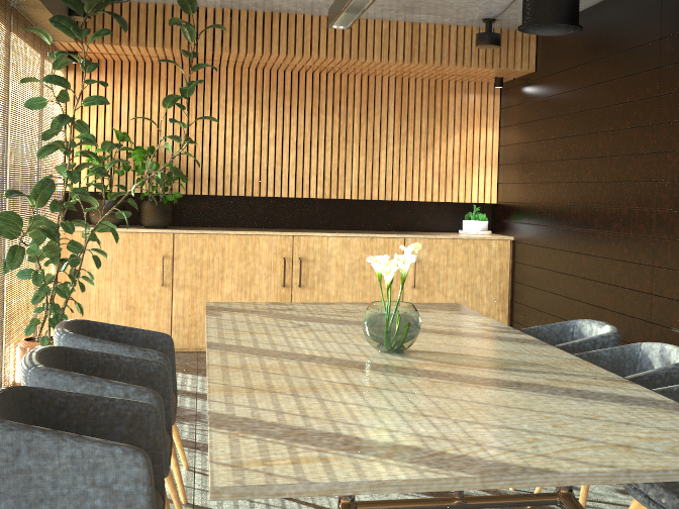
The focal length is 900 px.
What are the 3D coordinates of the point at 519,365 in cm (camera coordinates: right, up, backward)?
(85, -52, -421)

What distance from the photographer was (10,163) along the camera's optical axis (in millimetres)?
7099

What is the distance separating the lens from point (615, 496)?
5188 mm

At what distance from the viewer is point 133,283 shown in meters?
9.40

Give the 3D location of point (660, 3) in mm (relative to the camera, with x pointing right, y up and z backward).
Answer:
(2483, 1942, -6706)

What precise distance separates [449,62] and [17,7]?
4241mm

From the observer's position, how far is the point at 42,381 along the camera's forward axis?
397cm

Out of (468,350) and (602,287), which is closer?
(468,350)

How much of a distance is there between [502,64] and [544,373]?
5877mm

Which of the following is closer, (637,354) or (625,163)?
(637,354)

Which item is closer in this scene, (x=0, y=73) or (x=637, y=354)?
(x=637, y=354)

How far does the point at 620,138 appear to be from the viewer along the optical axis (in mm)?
7365

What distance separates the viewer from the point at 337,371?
3.99 metres

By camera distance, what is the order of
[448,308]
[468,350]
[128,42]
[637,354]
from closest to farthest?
[468,350] → [637,354] → [448,308] → [128,42]

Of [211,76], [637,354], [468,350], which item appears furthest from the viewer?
[211,76]

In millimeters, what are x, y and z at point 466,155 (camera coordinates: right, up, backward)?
(1500, 1176, -10484)

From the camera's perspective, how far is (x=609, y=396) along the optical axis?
358cm

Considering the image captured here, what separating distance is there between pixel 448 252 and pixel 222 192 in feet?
8.67

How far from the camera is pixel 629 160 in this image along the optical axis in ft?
23.6

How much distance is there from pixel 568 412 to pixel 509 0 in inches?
215

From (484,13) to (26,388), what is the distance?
6253 millimetres

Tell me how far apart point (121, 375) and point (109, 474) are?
151 centimetres

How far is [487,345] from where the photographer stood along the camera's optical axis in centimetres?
472
